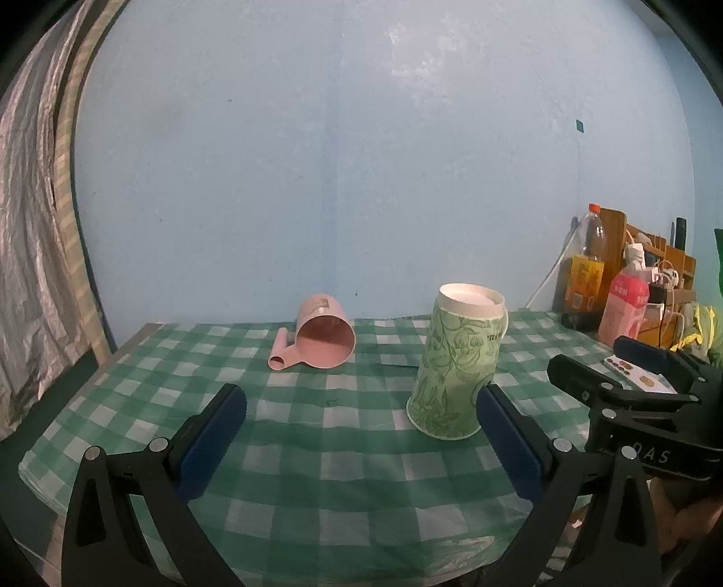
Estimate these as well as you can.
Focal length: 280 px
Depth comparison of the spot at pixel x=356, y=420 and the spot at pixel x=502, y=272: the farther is the spot at pixel x=502, y=272.
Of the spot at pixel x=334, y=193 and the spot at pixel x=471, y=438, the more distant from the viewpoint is the spot at pixel x=334, y=193.
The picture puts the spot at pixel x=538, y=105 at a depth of 39 cm.
